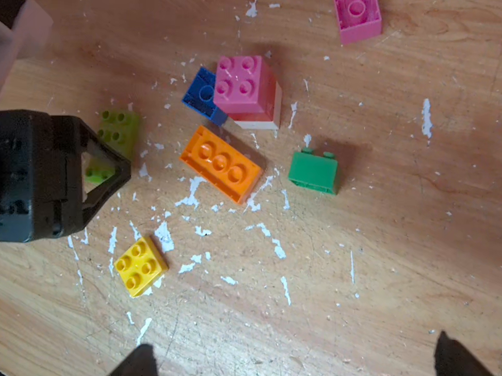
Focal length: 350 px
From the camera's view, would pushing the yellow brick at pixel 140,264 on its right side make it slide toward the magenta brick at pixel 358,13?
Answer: no
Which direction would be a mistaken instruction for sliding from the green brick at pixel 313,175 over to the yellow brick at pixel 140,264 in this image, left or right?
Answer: right
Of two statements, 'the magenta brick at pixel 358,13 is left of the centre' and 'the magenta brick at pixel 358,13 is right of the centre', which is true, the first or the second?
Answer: the second
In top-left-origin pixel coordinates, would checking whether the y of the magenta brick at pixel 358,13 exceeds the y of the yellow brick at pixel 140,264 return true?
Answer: no
